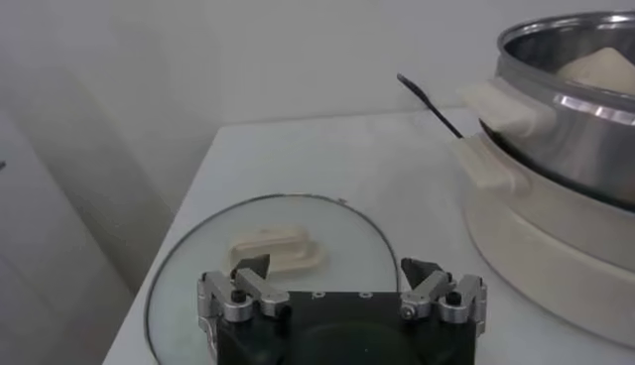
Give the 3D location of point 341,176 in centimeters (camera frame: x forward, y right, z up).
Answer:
(52.3, 3.6, 1.3)

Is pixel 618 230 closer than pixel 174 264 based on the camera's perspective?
Yes

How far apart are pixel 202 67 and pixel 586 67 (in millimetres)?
580

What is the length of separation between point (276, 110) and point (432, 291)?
0.570 m

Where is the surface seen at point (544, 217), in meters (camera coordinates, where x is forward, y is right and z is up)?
(0.284, 0.198, -0.030)

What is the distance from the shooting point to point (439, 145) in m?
0.580

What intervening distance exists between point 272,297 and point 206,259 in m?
0.268

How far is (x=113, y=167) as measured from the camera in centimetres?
73.3

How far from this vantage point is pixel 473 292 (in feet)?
0.543

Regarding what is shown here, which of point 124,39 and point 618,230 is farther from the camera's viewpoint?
point 124,39

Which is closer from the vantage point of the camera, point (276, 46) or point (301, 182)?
point (301, 182)

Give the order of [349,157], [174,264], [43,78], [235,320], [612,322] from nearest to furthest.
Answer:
[235,320], [612,322], [174,264], [349,157], [43,78]

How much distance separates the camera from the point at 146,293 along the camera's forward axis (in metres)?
0.362

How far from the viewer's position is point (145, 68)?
0.612 meters

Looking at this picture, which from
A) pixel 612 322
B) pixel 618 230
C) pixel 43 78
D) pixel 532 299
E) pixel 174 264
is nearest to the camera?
pixel 618 230

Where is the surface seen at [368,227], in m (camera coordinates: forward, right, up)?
(0.428, 0.065, -0.057)

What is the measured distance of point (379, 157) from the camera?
0.562m

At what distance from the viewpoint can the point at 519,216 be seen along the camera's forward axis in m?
0.311

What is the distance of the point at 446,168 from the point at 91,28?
2.149 feet

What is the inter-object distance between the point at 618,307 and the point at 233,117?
2.093 ft

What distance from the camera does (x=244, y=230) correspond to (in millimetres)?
430

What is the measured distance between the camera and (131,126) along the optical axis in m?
0.677

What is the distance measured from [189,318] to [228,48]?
471 millimetres
